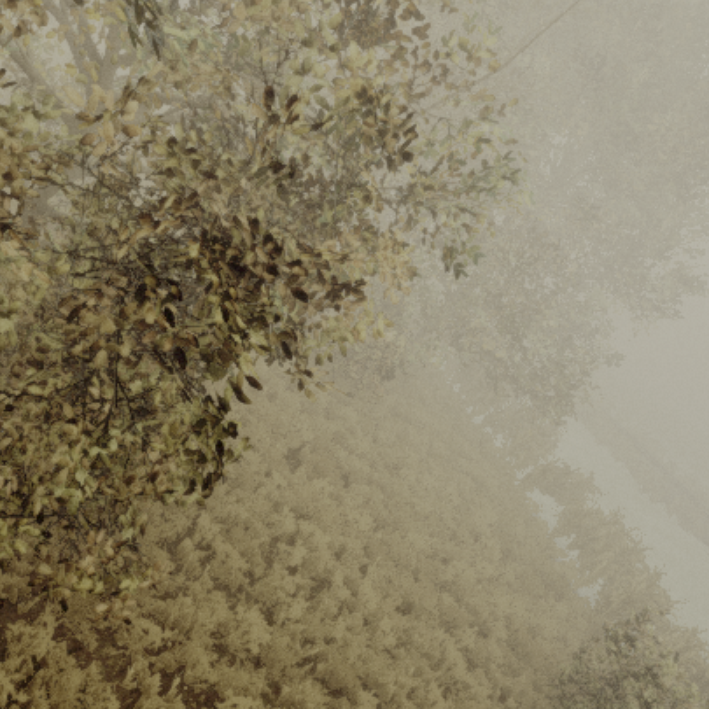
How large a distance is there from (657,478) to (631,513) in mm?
6906

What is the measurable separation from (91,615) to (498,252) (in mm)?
13467

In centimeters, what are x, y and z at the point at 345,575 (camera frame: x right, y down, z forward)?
(-21, 400, 1038)

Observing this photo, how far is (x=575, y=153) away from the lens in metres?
19.5

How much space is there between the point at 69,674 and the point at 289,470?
6.37 metres

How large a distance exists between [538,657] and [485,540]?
9.44 feet

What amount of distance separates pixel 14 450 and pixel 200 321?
262 cm

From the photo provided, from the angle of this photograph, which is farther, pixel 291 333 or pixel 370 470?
pixel 370 470

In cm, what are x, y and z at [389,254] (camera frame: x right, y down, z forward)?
(32, -98, 547)

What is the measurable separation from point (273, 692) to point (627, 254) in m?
17.8

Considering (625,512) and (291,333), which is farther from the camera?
(625,512)

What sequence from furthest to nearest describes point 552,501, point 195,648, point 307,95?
1. point 552,501
2. point 195,648
3. point 307,95

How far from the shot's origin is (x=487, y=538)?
48.4ft

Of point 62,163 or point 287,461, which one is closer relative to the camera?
point 62,163

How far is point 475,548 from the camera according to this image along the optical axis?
46.2 ft

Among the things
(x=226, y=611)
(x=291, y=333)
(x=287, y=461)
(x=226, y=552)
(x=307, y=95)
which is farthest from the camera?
(x=287, y=461)

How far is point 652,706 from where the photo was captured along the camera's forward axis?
9122 mm

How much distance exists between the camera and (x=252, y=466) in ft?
33.6

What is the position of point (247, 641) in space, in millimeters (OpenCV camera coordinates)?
(-1547, 4061, 7993)

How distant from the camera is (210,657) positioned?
23.9ft

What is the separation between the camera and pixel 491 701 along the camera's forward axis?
10807 millimetres

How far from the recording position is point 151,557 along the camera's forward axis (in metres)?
7.68
